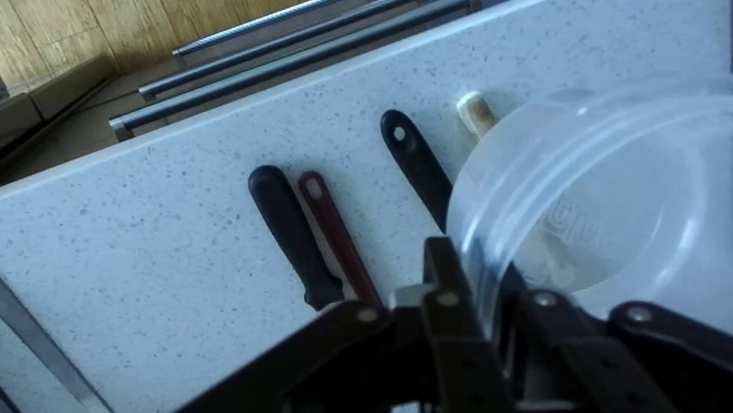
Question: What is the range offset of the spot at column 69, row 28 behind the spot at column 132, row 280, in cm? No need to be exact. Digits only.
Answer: 74

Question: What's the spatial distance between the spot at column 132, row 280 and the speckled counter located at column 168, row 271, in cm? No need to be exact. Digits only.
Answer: 3

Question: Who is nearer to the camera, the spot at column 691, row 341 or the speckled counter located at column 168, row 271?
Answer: spot at column 691, row 341

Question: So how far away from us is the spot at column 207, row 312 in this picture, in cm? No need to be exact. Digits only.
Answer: 47

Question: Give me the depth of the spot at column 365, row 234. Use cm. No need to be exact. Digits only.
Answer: 47

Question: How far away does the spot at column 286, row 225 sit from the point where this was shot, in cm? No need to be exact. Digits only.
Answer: 43

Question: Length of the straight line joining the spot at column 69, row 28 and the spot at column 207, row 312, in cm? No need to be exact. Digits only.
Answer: 98

